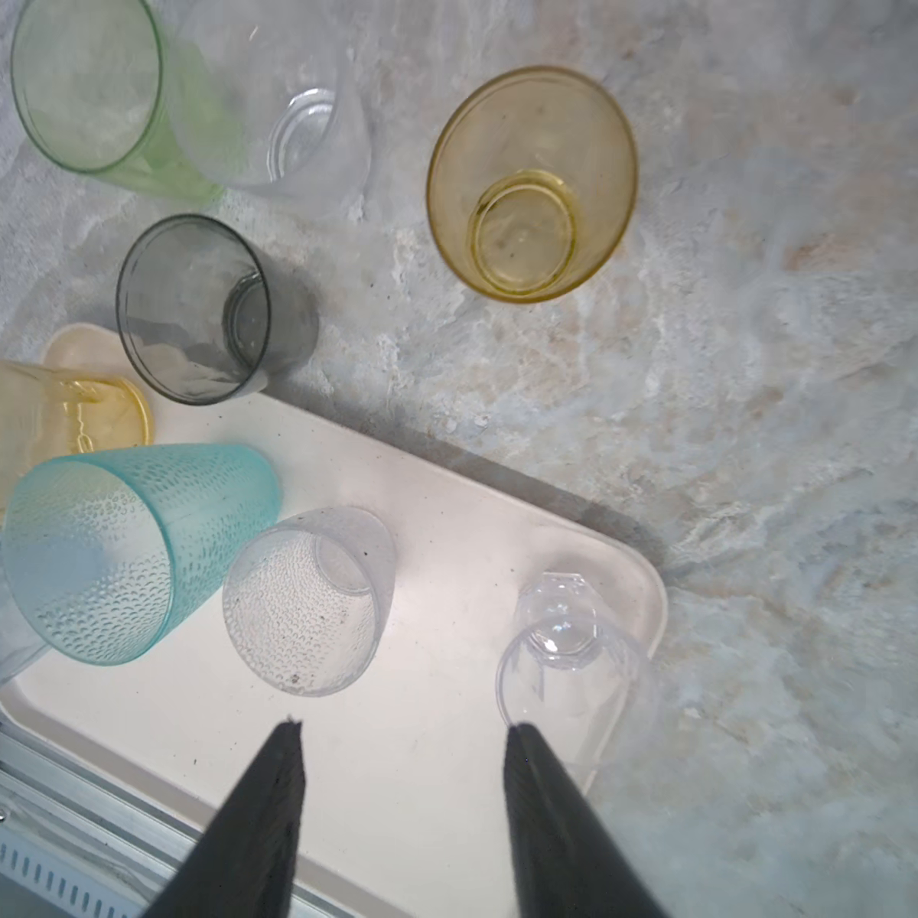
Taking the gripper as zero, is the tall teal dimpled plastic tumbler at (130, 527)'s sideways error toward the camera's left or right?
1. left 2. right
1
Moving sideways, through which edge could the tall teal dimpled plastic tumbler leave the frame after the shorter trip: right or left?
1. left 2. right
1
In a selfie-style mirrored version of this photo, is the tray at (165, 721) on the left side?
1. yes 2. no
2
